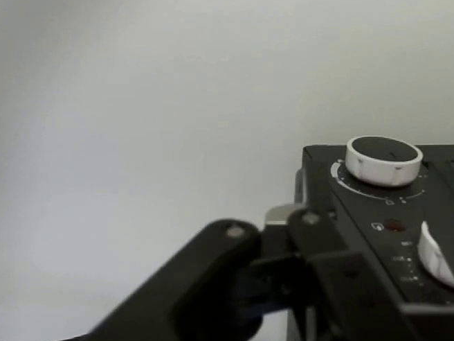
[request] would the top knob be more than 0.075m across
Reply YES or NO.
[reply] NO
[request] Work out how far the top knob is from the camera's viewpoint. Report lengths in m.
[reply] 0.264m
